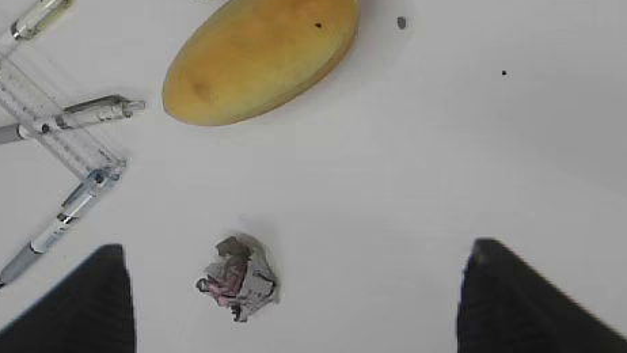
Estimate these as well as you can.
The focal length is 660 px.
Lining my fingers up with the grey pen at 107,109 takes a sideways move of 11.0cm left.
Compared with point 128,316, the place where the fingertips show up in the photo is higher.
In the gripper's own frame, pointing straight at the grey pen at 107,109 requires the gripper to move down.
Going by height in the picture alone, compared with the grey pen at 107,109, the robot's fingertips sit lower.
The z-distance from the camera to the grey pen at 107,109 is 41.9cm.
